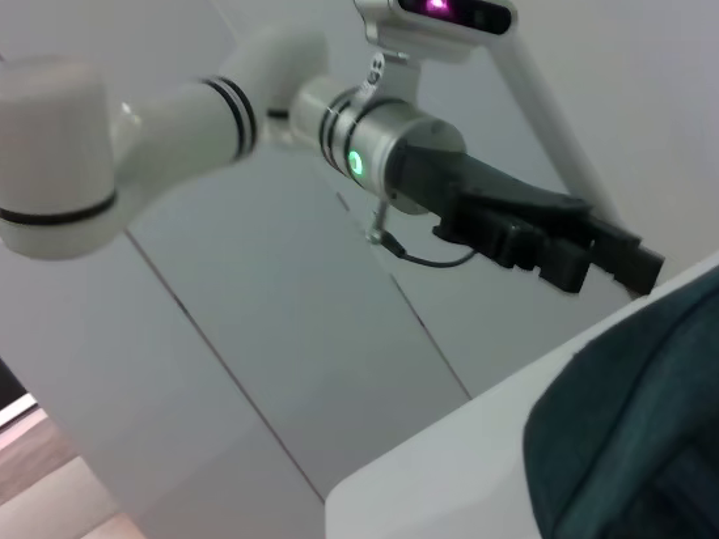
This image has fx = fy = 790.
### Out of the surface at [172, 301] and the surface at [575, 90], which one is the farther away?
A: the surface at [172, 301]
B: the surface at [575, 90]
A

### Please compute the straight-line distance between the surface at [491, 58] and the surface at [72, 526].
A: 6.08 meters
B: 1.62 meters
C: 3.14 meters
C

### Is the surface at [491, 58] farther from the camera than the surface at [603, 88]?
A: No
B: Yes
B

### Need to know how much deeper the surface at [72, 526] is than the surface at [474, 369].
A: 2.14 meters
B: 4.62 meters
C: 0.46 meters
D: 0.99 meters
A

### Can you tell how far the surface at [130, 15] is from the camera?
A: 5.45 meters
B: 2.66 meters
C: 1.29 meters
C

### The surface at [575, 90] to the surface at [603, 88], how far?
A: 0.03 meters
B: 0.05 meters
C: 0.09 meters
C

### Between the surface at [474, 369] and the surface at [130, 15], what's the distance?
A: 3.48 meters
B: 0.86 meters
C: 7.00 meters
D: 1.73 meters
B

